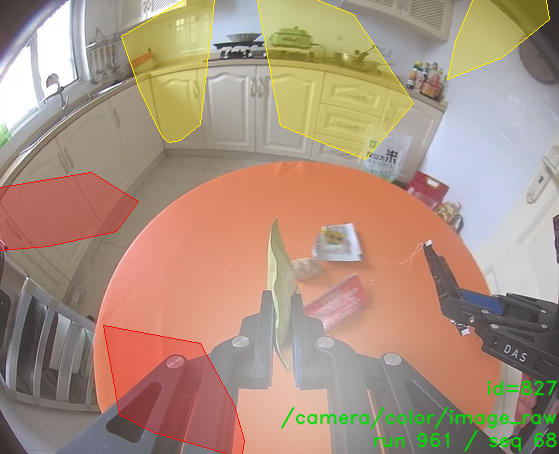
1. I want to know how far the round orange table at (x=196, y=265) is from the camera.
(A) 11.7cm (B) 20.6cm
(B)
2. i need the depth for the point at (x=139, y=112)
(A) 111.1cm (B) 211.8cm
(A)
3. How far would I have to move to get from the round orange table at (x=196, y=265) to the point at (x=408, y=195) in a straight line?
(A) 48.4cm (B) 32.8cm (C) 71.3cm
(B)
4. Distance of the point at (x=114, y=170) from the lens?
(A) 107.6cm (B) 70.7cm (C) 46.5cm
(A)
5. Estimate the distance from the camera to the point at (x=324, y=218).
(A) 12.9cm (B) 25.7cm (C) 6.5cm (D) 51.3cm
(B)
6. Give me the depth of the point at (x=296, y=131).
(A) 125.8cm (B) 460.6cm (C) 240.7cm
(A)
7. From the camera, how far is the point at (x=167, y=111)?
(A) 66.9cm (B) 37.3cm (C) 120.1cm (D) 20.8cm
(C)
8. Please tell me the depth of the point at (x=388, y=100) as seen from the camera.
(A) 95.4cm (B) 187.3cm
(A)
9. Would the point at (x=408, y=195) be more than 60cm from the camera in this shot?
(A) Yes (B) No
(B)
